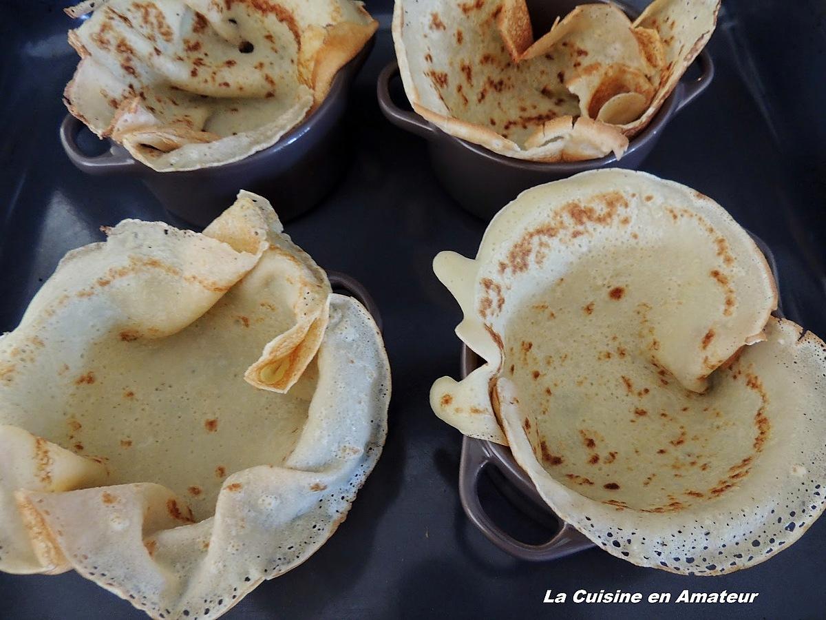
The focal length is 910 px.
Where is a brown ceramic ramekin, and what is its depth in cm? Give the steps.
Pixel: (520, 479)
Edge pixels: (478, 525), (758, 238)
Apparent size = sqrt((758 - 478)**2 + (525 - 238)**2) = 401 px
Real size ~ 12.5 cm
Depth = focal length * real size / apparent size = 910 * 12.5 / 401 = 28.4 cm
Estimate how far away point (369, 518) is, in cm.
33.8
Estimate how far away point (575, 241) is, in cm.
30.1
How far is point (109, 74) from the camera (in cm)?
35.9
